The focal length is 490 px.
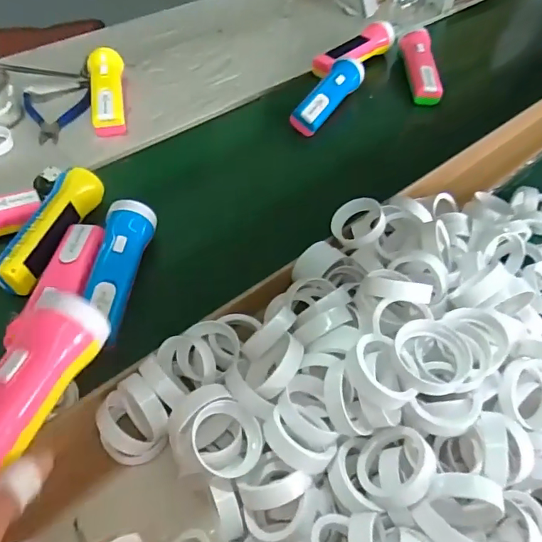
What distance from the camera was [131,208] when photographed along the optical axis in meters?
0.542

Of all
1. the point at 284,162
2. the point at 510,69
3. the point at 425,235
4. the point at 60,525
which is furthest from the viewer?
the point at 510,69

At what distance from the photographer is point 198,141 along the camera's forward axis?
2.334ft

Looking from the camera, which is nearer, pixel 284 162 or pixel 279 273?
pixel 279 273

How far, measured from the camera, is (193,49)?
85.6 cm

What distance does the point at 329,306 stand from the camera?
40.2 centimetres

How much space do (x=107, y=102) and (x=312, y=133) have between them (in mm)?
290

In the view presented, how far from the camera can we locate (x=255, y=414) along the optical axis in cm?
36.2

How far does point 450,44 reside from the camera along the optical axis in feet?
3.542

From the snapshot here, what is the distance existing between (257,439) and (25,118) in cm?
57.4

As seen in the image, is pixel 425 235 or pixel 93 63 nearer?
pixel 425 235

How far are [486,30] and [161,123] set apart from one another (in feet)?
2.860

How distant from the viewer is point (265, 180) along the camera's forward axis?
72.1cm

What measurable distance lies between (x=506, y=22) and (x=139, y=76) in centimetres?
96.8

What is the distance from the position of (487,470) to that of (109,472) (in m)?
0.283

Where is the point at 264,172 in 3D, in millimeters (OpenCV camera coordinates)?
(-10, -145, 720)

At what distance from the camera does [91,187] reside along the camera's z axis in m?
0.566

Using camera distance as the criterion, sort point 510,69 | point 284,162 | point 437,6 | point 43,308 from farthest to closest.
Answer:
point 510,69 → point 437,6 → point 284,162 → point 43,308

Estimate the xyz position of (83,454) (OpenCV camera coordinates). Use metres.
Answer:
(-0.148, 0.144, 0.384)

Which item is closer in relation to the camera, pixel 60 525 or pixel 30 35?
pixel 60 525

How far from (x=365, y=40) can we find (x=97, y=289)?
0.642 metres

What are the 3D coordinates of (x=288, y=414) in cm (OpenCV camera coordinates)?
(1.2, 10.3, 35.0)

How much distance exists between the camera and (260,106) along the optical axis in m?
0.737
